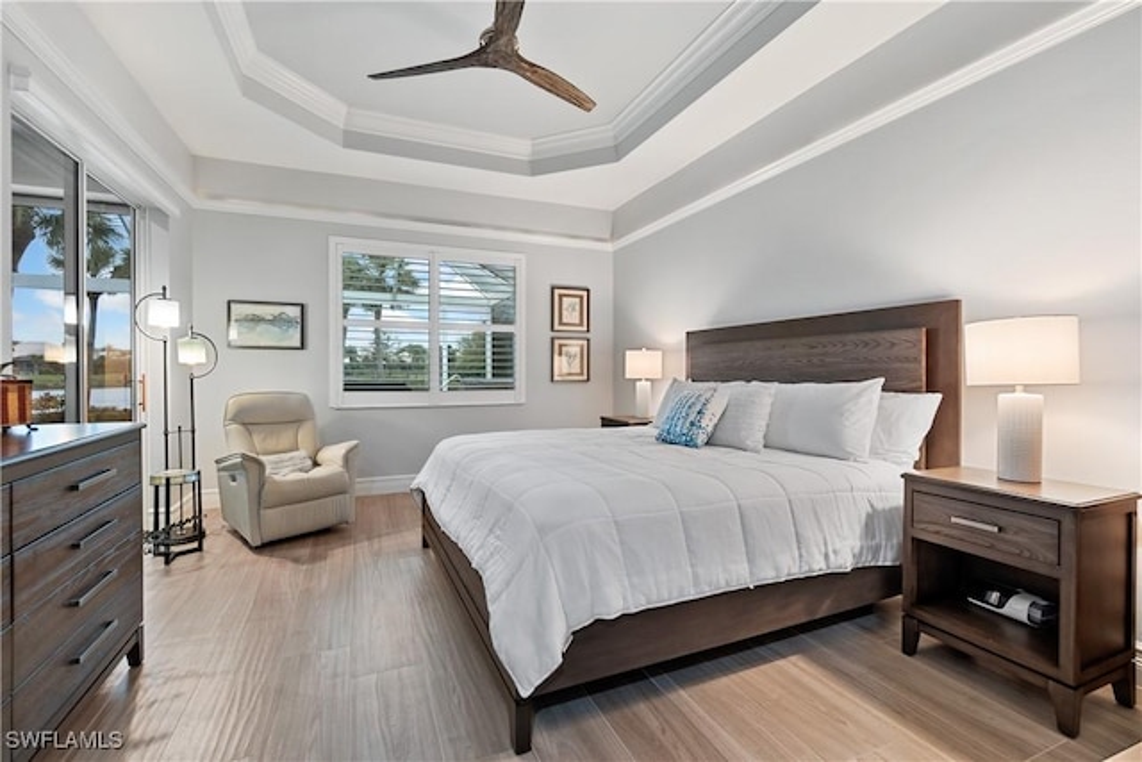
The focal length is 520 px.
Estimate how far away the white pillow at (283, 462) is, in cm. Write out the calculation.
Edge pixels: (264, 467), (312, 460)
Real size ≈ 35.3 cm
Size in pixels = √((312 − 264)² + (467 − 460)²) = 49 px
Depth = focal length × real size / size in pixels = 520 × 35.3 / 49 = 374.6 cm
